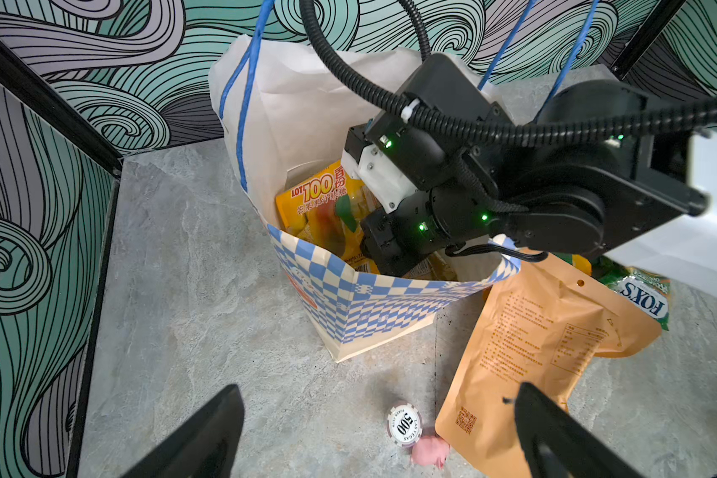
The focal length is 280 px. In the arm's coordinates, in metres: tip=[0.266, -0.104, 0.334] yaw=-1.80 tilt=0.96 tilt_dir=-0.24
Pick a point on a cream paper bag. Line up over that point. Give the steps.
Cream paper bag: pixel (374, 305)
Spot straight below the gripper: (372, 397)
Offset right in the picture ~ 0.001 m
Offset up in the picture ~ 0.064 m
Picture right, in the arm's axes = (cos(yaw), sin(yaw)) = (cos(-1.80), sin(-1.80)) = (-0.227, -0.974)
Picture up, in the arm's axes = (-sin(yaw), cos(yaw)) = (0.974, -0.227)
Move = offset right * picture right + offset up * picture up = 0.001 * (-0.227, -0.974) + 0.064 * (0.974, -0.227) = (0.062, -0.016) m
Goal = tip + move = (0.266, -0.104) + (0.062, -0.016) = (0.328, -0.120) m
Distance to move = sqrt(0.062**2 + (-0.016)**2) = 0.064 m
Lined up before the move (within 0.02 m)? 0.064 >= 0.02, so no
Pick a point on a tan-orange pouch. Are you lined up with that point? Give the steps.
Tan-orange pouch: pixel (540, 349)
Spot straight below the gripper: (372, 397)
Offset right in the picture ~ 0.200 m
Offset up in the picture ~ 0.046 m
Picture right, in the arm's axes = (cos(yaw), sin(yaw)) = (cos(-1.80), sin(-1.80)) = (-0.227, -0.974)
Picture up, in the arm's axes = (-sin(yaw), cos(yaw)) = (0.974, -0.227)
Move = offset right * picture right + offset up * picture up = 0.200 * (-0.227, -0.974) + 0.046 * (0.974, -0.227) = (-0.001, -0.205) m
Goal = tip + move = (0.266, -0.104) + (-0.001, -0.205) = (0.265, -0.309) m
Distance to move = sqrt((-0.001)**2 + (-0.205)**2) = 0.205 m
Lined up (within 0.02 m)? 0.205 >= 0.02, so no
